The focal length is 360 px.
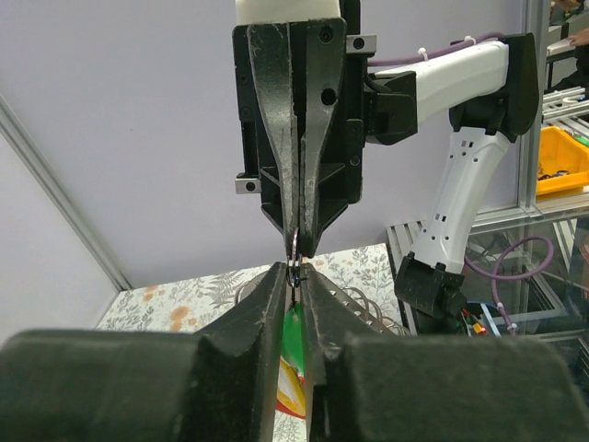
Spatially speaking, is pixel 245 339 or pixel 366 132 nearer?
pixel 245 339

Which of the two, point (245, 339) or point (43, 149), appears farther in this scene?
point (43, 149)

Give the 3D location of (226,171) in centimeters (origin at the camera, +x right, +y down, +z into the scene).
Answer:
(-15.5, -12.0, 79.5)

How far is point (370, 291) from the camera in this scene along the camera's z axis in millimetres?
694

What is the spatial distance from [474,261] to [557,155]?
37.8 cm

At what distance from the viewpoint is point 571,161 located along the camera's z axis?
0.79m

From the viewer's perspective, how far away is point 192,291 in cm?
86.3

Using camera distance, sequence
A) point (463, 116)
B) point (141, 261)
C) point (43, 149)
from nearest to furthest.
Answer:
point (463, 116) → point (43, 149) → point (141, 261)

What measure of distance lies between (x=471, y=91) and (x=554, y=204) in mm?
498

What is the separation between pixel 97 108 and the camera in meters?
0.73

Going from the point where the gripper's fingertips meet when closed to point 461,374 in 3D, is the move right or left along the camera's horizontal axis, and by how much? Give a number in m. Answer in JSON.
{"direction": "right", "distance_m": 0.019}

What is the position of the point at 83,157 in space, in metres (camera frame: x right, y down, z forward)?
(-0.480, -0.153, 0.798)

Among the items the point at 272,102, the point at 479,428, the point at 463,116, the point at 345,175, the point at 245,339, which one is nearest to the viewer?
the point at 479,428

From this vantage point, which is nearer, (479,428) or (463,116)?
(479,428)

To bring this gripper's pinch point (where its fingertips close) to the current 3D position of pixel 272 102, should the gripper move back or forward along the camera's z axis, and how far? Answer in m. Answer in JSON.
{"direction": "forward", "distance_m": 0.025}

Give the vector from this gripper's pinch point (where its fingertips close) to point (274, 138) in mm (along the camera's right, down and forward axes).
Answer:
(-6, -59, 18)

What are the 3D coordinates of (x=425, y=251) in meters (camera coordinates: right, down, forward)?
(0.180, 0.036, 0.498)

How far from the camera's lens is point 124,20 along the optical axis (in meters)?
0.64

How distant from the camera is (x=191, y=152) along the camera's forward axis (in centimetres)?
77.4

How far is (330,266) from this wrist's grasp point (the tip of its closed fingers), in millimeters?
650

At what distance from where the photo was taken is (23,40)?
66.9 cm

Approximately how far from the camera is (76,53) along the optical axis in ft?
2.22

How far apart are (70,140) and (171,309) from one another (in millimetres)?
436

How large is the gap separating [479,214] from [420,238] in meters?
0.36

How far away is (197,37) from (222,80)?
8.4 centimetres

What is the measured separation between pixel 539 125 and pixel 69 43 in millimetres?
900

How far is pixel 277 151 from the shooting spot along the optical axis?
164 millimetres
